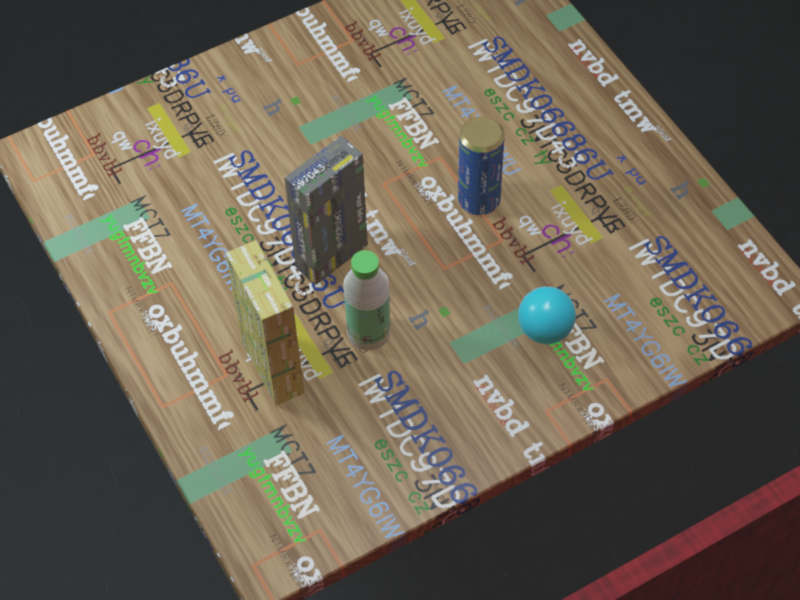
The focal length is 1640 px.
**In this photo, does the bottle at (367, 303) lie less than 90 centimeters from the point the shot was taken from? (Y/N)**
N

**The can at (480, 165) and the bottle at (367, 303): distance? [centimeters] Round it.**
around 23 centimeters

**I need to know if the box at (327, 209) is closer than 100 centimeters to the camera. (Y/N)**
N

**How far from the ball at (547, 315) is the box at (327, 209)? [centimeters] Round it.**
around 28 centimeters

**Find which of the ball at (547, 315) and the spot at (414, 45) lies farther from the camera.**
the spot at (414, 45)

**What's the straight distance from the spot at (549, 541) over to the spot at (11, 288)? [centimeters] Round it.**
around 102 centimeters

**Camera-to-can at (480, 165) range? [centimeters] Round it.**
around 193 centimeters

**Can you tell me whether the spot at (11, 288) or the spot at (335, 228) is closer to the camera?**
the spot at (335, 228)

